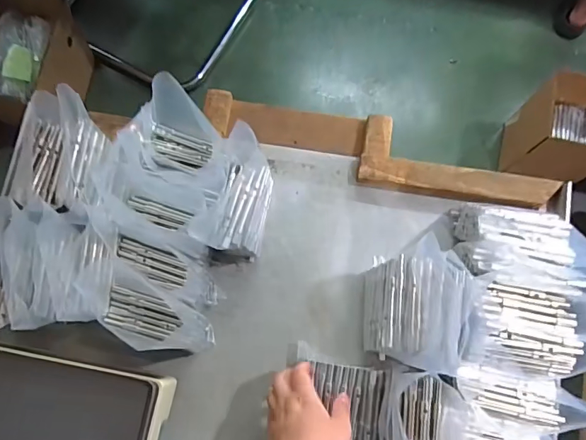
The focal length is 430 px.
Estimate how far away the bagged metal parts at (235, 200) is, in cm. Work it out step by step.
Opposite edges: (247, 123), (222, 263)
True size ≈ 19.4 cm
Size in the image = √((247 − 222)² + (263 − 123)²) = 142 px
Distance = focal length × true size / size in the image = 430 × 19.4 / 142 = 58.7 cm
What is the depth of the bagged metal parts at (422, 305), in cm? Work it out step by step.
Opposite edges: (433, 250), (433, 373)
True size ≈ 15.5 cm
Size in the image = 373 − 250 = 123 px
Distance = focal length × true size / size in the image = 430 × 15.5 / 123 = 54.2 cm
